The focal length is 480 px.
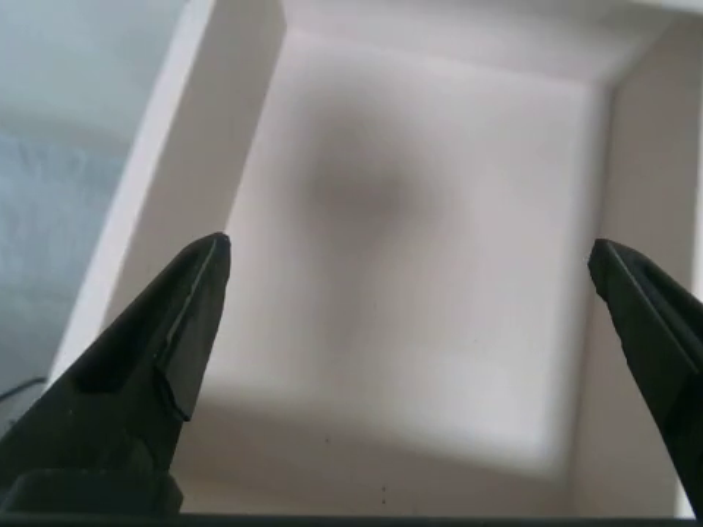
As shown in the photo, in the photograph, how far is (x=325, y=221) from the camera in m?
0.415

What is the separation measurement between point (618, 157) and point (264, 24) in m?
0.304

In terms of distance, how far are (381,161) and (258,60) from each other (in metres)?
0.129

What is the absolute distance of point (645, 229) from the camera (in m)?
0.319

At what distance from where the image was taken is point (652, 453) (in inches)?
10.44

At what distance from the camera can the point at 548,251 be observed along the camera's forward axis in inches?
15.75

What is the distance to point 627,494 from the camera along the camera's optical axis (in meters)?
0.284

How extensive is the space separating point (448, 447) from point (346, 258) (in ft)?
0.571

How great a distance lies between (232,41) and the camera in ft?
1.126

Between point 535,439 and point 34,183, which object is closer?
point 535,439

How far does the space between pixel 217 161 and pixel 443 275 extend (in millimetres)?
201

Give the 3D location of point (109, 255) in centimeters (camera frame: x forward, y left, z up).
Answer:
(27.3, 13.3, 0.4)

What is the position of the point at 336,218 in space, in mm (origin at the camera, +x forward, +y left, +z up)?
(415, 13, 38)

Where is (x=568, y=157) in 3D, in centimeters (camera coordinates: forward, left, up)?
(40.6, -18.8, 9.2)

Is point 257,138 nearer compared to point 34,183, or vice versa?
point 257,138

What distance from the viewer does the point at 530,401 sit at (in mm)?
381

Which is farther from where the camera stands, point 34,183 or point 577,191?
point 34,183

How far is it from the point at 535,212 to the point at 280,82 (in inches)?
9.84

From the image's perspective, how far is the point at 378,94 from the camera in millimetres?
414

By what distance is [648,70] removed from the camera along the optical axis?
1.140 ft

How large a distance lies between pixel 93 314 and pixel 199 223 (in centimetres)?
11.6
